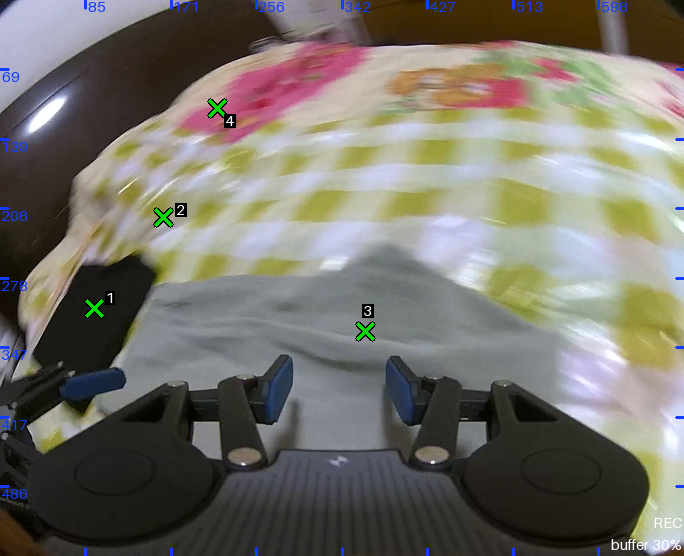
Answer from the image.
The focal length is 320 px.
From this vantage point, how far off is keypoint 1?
376 millimetres

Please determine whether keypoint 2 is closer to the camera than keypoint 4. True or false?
true

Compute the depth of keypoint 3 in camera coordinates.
206 millimetres

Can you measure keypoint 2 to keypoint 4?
429 millimetres

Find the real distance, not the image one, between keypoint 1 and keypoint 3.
417 millimetres

